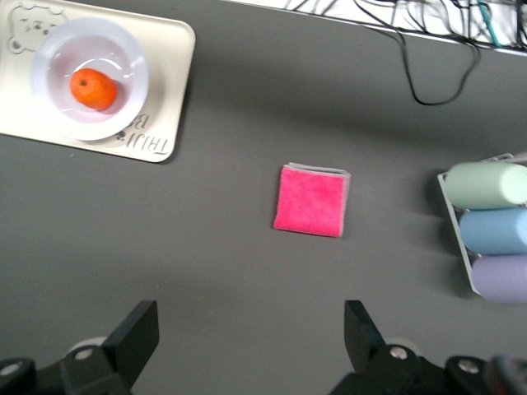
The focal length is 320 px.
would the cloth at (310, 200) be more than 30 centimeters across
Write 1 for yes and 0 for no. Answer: 0
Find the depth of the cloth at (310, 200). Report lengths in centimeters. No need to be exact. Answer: Approximately 57 centimeters.
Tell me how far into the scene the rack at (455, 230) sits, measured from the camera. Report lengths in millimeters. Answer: Approximately 552 millimeters.
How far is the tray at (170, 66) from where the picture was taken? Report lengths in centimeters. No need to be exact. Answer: Approximately 59 centimeters.
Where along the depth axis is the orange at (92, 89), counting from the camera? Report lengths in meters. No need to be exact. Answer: Approximately 0.54 meters.
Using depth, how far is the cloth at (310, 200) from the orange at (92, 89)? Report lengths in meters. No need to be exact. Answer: Approximately 0.42 meters.
